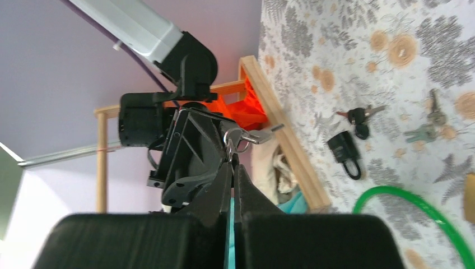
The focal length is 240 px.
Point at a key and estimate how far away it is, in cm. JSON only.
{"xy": [424, 134], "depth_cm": 30.4}
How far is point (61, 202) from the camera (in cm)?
95.4
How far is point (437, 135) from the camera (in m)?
0.289
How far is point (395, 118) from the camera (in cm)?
34.1
